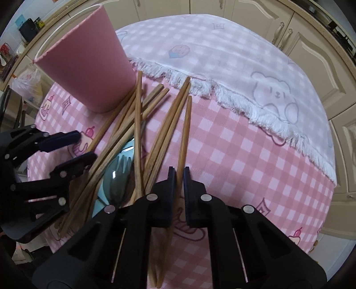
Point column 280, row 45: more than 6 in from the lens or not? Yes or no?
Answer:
yes
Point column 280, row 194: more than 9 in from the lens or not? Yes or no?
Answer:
no
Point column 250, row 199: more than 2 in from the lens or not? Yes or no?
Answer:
yes
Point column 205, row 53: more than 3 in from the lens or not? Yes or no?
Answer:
yes
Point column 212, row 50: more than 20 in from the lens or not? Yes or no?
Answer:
no
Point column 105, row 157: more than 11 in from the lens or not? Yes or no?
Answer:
no
